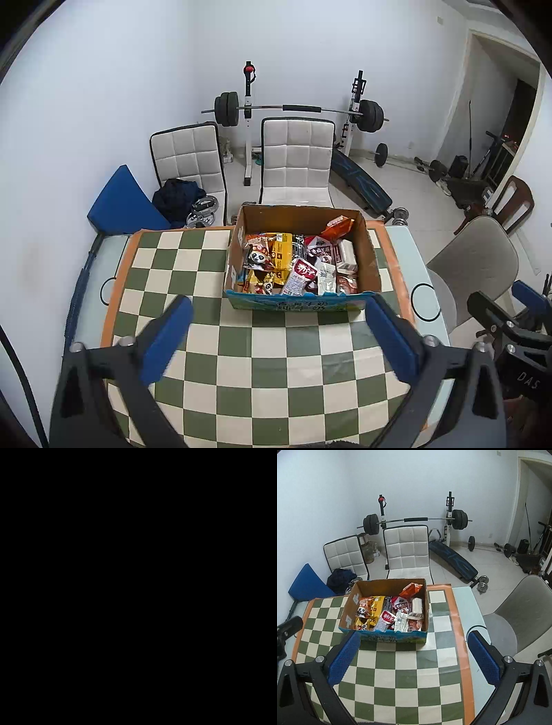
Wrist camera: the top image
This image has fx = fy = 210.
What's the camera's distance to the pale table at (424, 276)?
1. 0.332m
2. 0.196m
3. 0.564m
3.
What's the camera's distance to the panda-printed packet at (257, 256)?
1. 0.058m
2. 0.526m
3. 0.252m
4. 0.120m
2.
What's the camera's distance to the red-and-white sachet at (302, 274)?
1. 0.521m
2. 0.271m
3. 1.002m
1.
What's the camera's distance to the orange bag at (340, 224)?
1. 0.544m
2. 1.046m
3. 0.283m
1.
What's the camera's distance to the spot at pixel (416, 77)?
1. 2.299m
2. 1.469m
2.
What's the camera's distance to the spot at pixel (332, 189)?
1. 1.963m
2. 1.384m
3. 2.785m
1.
